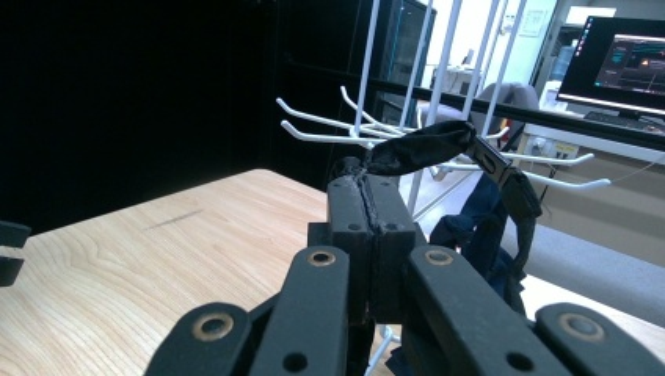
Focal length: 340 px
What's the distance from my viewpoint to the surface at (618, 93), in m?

1.49 meters

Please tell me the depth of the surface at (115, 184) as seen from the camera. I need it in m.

1.06 meters

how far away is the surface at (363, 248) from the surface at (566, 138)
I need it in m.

1.46 meters

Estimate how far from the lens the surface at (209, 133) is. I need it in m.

1.31 meters

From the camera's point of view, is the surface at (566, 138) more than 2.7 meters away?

nope

